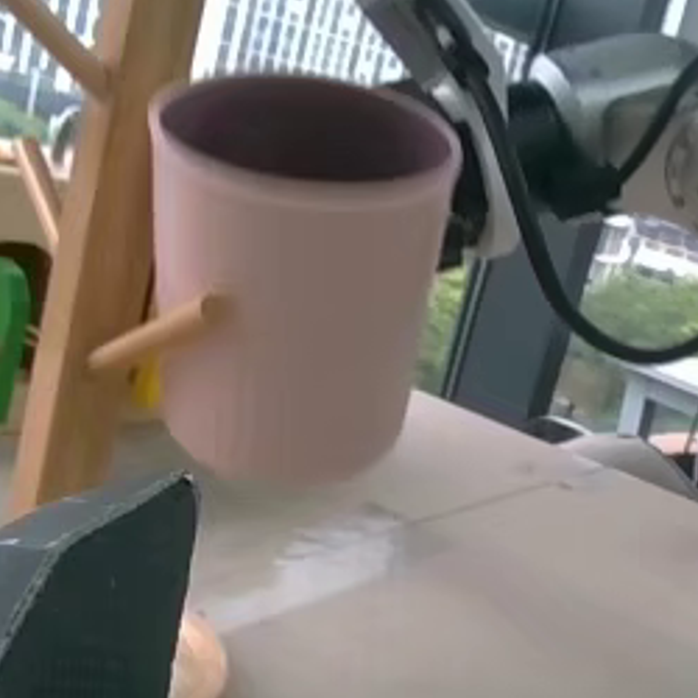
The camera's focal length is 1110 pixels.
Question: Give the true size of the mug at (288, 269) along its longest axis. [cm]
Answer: Around 11.1 cm, longest side.

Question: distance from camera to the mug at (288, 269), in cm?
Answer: 26.5 cm or so.

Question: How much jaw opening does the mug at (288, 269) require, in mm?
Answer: 71 mm or so.

